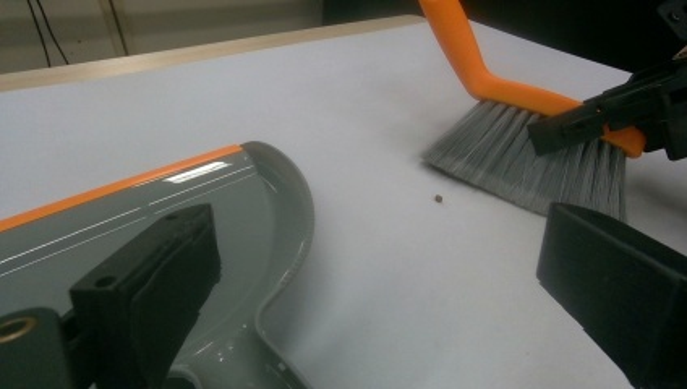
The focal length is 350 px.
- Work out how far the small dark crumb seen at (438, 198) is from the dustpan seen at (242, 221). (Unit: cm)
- 13.1 cm
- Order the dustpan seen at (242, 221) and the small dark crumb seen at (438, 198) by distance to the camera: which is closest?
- the dustpan
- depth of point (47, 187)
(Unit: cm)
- 21.4 cm
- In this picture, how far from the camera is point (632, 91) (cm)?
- 21.3 cm
